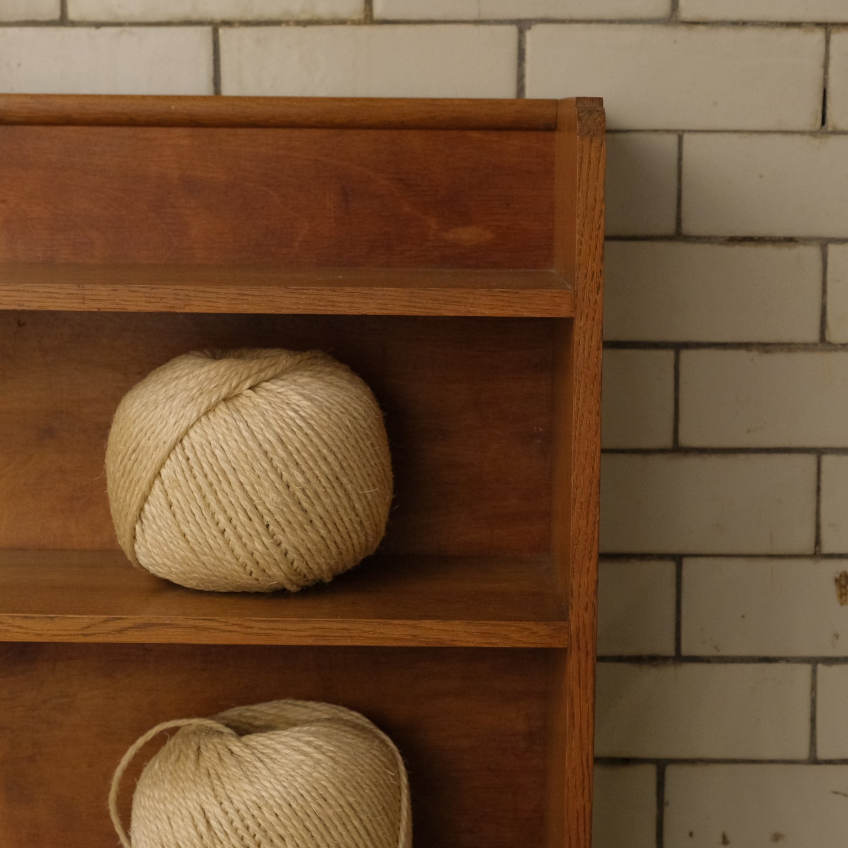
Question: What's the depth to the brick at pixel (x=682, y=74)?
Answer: 103.7cm

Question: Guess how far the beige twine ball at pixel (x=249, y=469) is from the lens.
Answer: 91.1cm

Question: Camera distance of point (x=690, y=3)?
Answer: 103.3cm

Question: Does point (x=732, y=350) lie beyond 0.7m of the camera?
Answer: yes

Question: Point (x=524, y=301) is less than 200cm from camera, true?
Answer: yes

